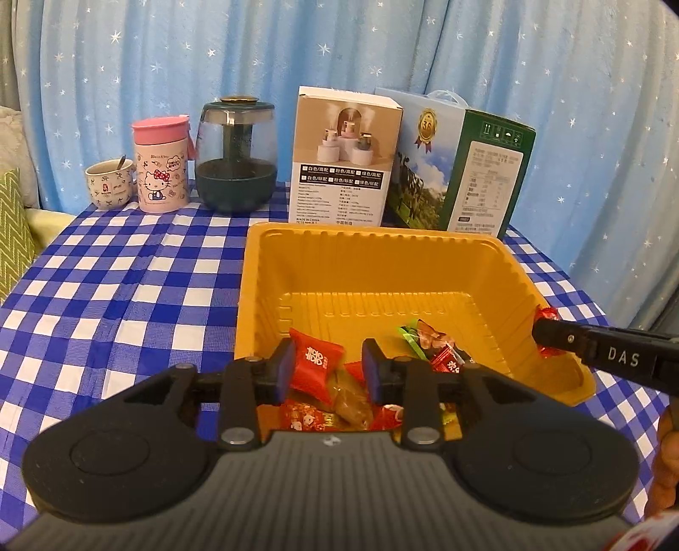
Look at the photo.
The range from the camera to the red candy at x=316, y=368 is 21.4 centimetres.
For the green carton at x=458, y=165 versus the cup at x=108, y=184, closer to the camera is the green carton.
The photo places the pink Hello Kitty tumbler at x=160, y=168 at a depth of 39.4 centimetres.
